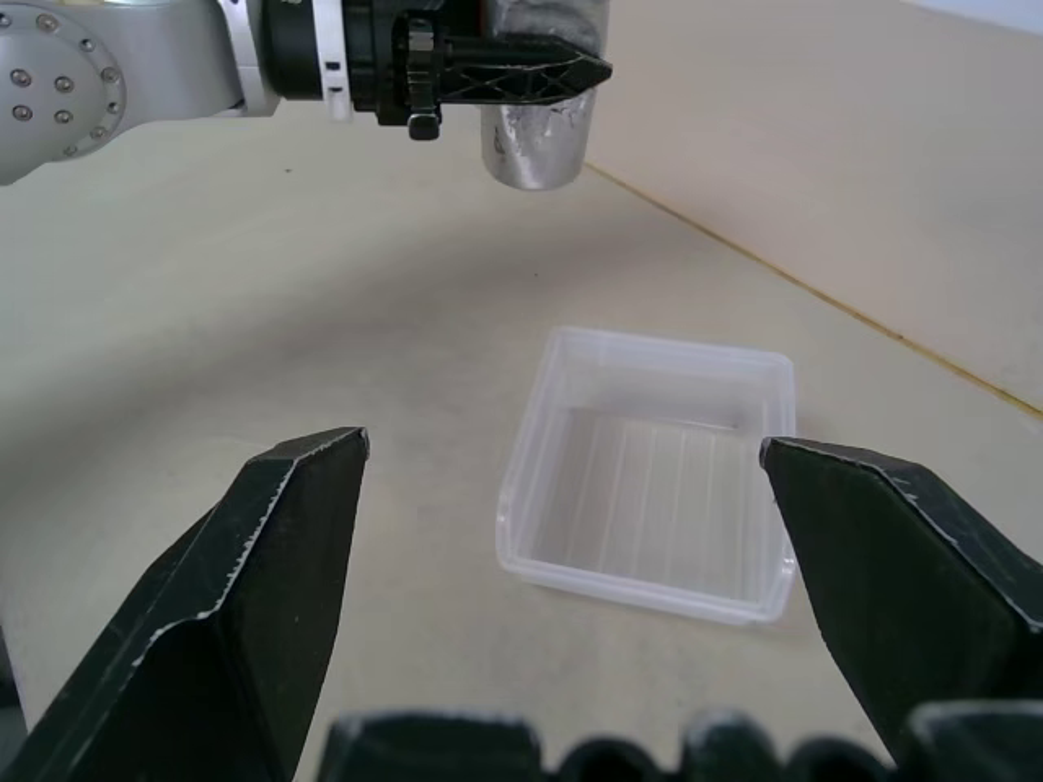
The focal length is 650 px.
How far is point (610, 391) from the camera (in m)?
0.301
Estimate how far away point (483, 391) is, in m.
0.316
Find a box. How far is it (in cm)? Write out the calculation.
Location: (654, 481)
Endpoints: (636, 605), (675, 341)
Size in pixels = sqrt((675 - 636)^2 + (605 - 341)^2) = 267 px
Actual size: about 10.9 cm
Distance = focal length * actual size / size in pixels = 650 * 10.9 / 267 = 26.5 cm
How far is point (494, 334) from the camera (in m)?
0.340
